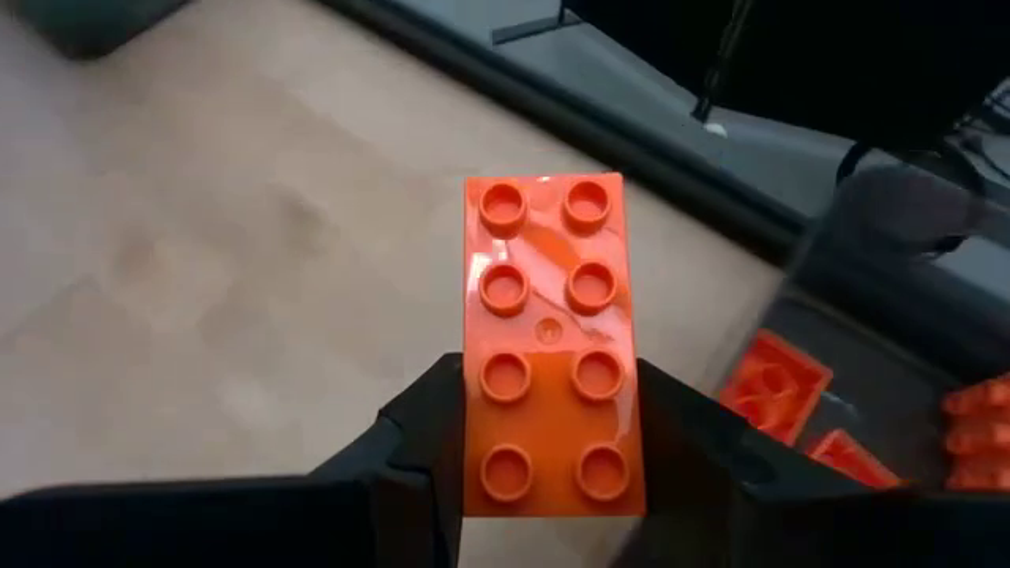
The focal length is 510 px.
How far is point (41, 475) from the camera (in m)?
0.207
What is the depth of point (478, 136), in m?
0.281
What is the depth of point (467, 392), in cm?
8.3
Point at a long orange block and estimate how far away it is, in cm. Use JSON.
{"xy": [777, 385], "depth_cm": 19.7}
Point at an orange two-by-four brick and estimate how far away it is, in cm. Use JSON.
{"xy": [553, 464], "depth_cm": 8.8}
